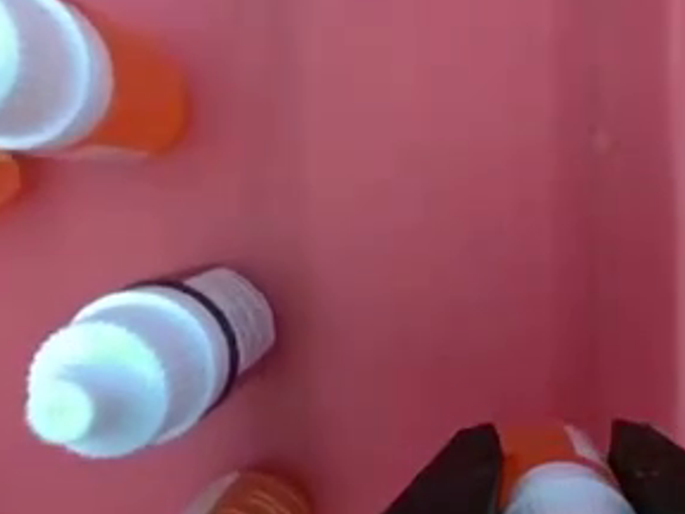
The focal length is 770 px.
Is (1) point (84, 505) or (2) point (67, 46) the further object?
(1) point (84, 505)

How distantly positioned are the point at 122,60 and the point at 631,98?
7.4cm

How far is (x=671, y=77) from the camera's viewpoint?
0.382ft

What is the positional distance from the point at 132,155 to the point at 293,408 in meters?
0.046

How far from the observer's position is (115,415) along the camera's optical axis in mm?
89

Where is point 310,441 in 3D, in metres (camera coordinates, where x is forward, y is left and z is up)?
(0.128, 0.005, -0.030)

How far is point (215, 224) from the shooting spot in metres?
0.128

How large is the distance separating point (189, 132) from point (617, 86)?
0.068 metres

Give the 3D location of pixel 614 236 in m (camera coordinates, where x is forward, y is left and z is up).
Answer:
(0.119, -0.044, 0.003)

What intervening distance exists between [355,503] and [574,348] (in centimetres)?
4.5

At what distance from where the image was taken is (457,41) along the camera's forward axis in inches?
4.78

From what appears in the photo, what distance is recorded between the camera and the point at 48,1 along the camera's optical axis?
0.094 metres

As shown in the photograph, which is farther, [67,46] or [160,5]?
[160,5]

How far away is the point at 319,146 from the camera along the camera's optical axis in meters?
0.125

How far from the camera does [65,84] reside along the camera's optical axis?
0.094 meters

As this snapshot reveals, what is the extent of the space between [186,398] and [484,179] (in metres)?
0.057

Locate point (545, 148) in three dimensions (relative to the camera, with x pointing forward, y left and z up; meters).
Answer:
(0.120, -0.032, 0.017)

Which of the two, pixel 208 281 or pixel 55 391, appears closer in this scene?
pixel 55 391

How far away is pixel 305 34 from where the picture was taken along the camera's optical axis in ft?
0.409

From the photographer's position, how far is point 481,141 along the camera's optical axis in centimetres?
12.2
